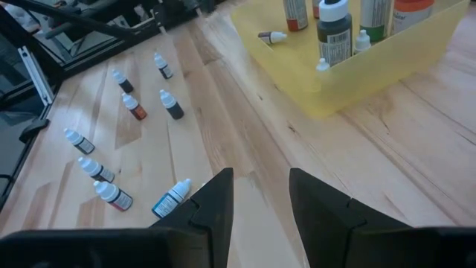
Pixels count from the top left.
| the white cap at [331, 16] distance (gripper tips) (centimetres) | 20.4 |
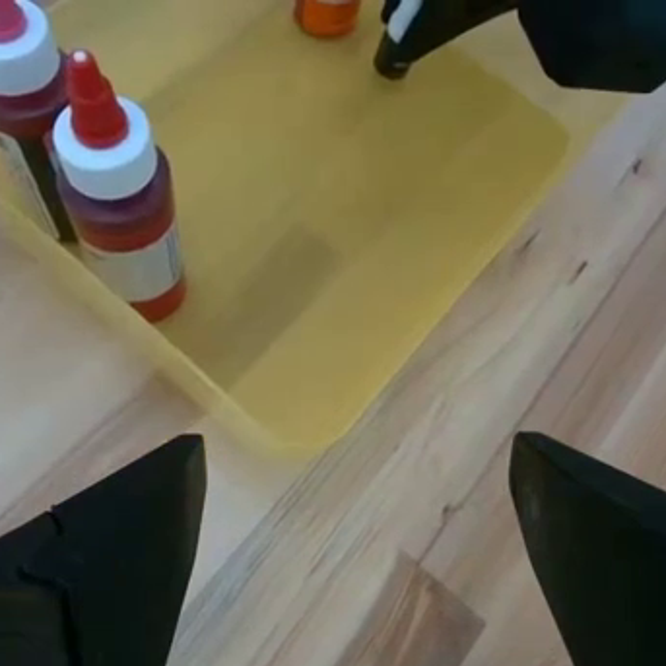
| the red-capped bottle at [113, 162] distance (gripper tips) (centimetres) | 11.1 |
